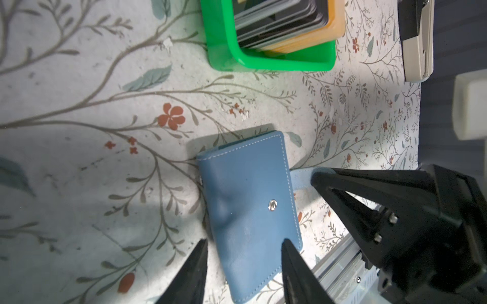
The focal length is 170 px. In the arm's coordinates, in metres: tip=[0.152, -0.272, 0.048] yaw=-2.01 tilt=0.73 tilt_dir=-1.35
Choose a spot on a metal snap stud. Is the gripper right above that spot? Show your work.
Metal snap stud: at (273, 204)
Where the gripper would land: (222, 233)
Gap right in the image ≈ 0.044 m
Gap up in the image ≈ 0.010 m
Image right, in the arm's axes = (cos(yaw), sin(yaw)) = (cos(-2.01), sin(-2.01)) = (-0.425, -0.905)
Image up, in the arm's axes = (-sin(yaw), cos(yaw)) = (0.905, -0.425)
Move = gap right × image right + gap up × image up = 0.044 × (-0.425, -0.905) + 0.010 × (0.905, -0.425) = (-0.010, -0.044) m
Goal = tip + move = (0.152, -0.272) + (-0.010, -0.044) = (0.142, -0.316) m
Distance to move = √((-0.010)² + (-0.044)²) = 0.045 m
Lined up (within 0.02 m)? 0.045 ≥ 0.02, so no
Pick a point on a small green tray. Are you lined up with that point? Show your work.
Small green tray: at (313, 56)
Where the gripper would land: (222, 233)
Gap right in the image ≈ 0.071 m
Gap up in the image ≈ 0.119 m
Image right, in the arm's axes = (cos(yaw), sin(yaw)) = (cos(-2.01), sin(-2.01)) = (-0.425, -0.905)
Image up, in the arm's axes = (-sin(yaw), cos(yaw)) = (0.905, -0.425)
Move = gap right × image right + gap up × image up = 0.071 × (-0.425, -0.905) + 0.119 × (0.905, -0.425) = (0.078, -0.115) m
Goal = tip + move = (0.152, -0.272) + (0.078, -0.115) = (0.230, -0.387) m
Distance to move = √(0.078² + (-0.115)²) = 0.139 m
Lined up (within 0.02 m)? 0.139 ≥ 0.02, so no
